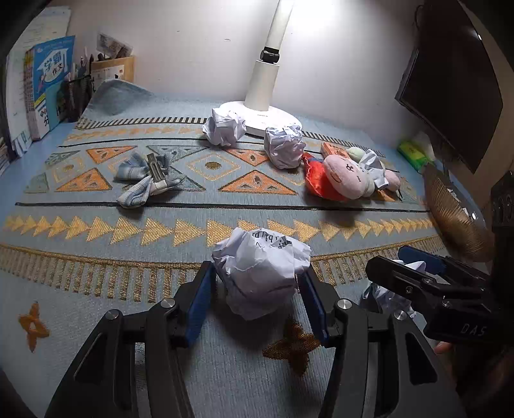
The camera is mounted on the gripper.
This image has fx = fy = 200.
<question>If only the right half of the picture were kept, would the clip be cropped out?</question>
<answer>yes</answer>
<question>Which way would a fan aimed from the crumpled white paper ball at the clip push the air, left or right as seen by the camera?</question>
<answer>left</answer>
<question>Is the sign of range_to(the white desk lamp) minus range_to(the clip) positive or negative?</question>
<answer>positive</answer>
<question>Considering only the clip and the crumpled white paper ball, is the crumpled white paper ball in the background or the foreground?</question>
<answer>the foreground</answer>
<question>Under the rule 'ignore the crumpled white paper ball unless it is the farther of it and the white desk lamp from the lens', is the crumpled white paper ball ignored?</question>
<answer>yes</answer>
